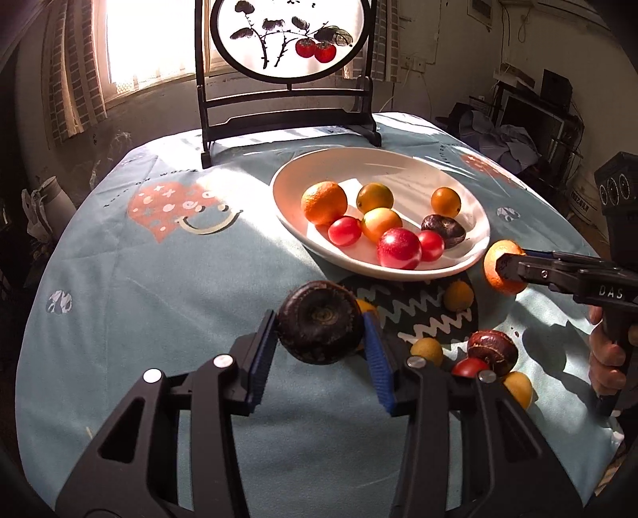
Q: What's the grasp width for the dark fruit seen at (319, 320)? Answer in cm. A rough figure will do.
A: about 4 cm
